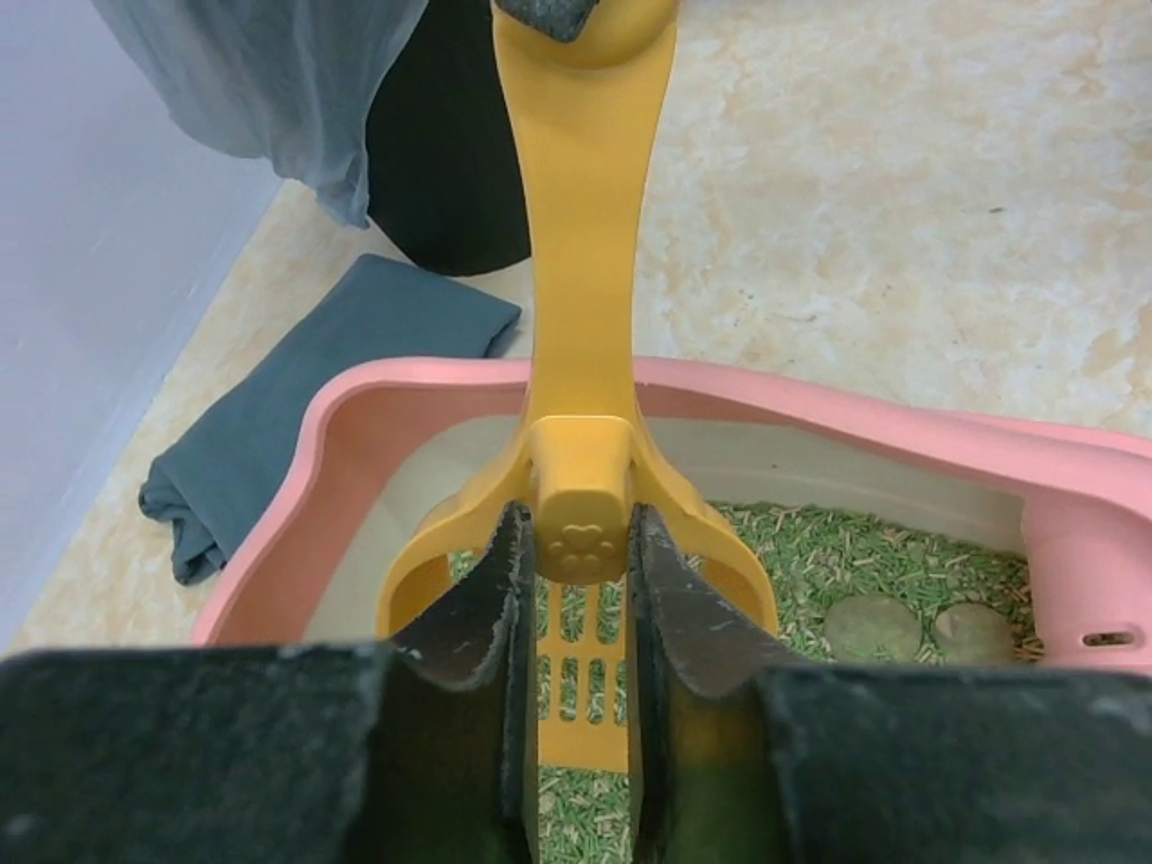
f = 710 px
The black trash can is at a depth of 17 in.
